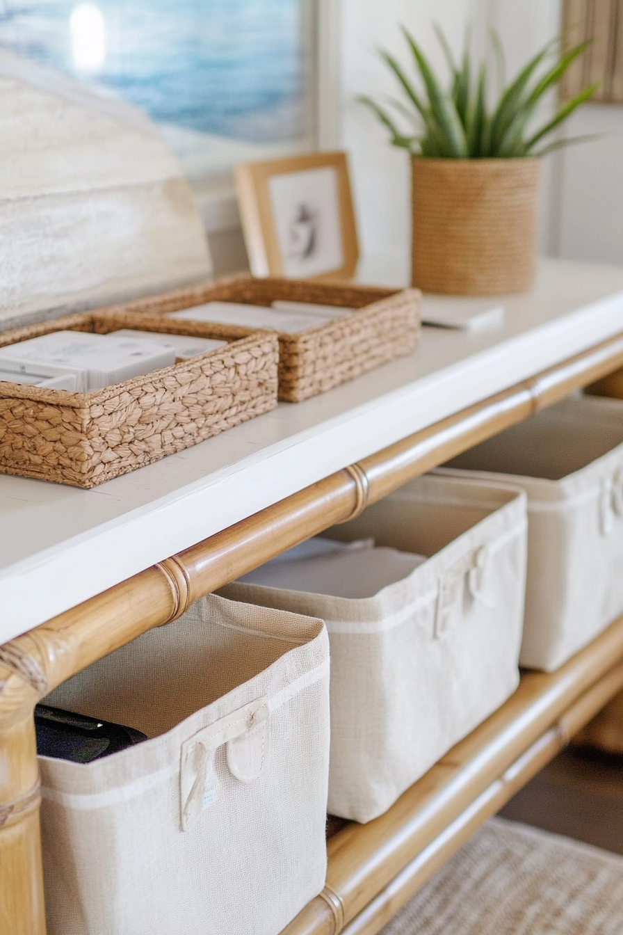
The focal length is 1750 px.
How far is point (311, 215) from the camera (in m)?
2.219
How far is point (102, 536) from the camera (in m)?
1.293
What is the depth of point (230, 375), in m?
1.492
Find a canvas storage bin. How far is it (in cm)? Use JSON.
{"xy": [415, 632], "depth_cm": 159.6}
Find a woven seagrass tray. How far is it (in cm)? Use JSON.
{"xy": [311, 346], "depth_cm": 158.0}
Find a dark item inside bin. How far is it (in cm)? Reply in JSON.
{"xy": [79, 735], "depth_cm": 141.1}
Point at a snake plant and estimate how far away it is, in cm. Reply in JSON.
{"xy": [470, 106], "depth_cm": 216.0}
